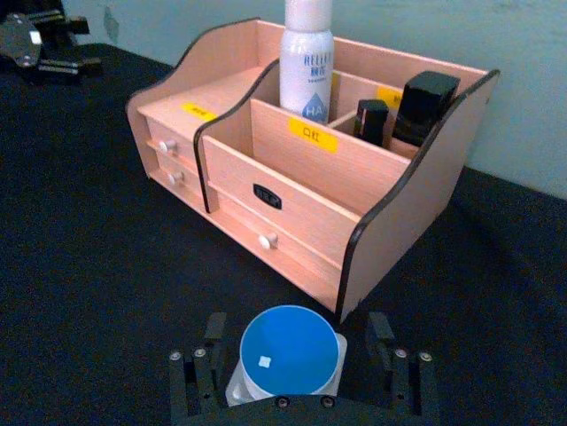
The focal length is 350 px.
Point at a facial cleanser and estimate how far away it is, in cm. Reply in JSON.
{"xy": [307, 74], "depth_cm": 27.6}
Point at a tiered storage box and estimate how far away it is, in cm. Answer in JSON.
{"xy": [292, 186], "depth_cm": 23.9}
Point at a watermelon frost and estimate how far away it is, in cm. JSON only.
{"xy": [288, 356], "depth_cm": 18.5}
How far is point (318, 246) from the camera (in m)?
0.252
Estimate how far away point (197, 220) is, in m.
0.350
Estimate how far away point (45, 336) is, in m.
0.254
